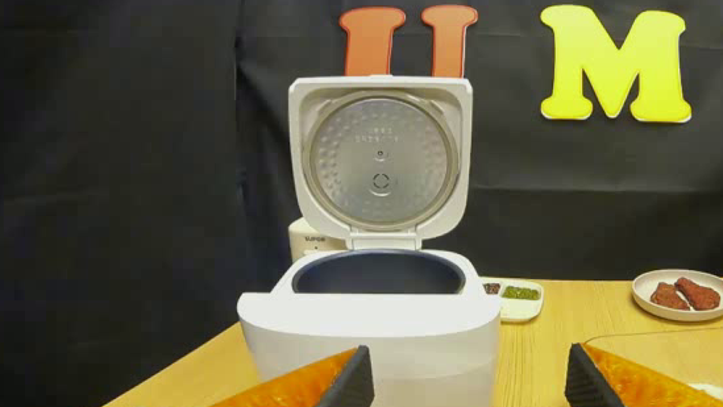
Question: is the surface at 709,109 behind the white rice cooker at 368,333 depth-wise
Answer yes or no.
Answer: yes

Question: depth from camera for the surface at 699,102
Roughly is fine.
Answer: Looks like 0.68 m.

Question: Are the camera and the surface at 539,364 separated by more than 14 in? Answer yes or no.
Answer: yes

